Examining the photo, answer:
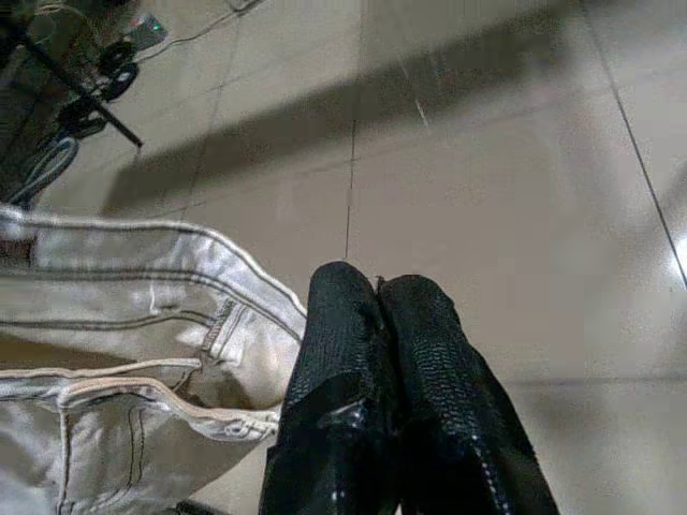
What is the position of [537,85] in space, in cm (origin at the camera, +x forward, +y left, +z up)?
(90.2, -42.2, 36.8)

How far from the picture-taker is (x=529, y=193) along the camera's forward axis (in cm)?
80.5

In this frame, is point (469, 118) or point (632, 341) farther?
point (469, 118)

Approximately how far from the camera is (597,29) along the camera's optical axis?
2.943 feet

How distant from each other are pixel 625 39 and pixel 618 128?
22.7 centimetres

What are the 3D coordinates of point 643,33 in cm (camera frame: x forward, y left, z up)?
(84.5, -61.2, 45.1)

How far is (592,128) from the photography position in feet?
2.65

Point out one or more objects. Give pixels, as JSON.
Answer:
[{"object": "shorts", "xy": [128, 323]}]

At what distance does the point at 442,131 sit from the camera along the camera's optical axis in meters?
0.96

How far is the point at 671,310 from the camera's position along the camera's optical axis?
2.047 ft

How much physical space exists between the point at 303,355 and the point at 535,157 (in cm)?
88.3

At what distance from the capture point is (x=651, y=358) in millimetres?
611

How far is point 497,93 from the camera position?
0.94 metres

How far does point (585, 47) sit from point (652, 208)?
1.345ft

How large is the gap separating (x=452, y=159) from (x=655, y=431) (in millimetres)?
593

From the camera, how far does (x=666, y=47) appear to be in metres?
0.81
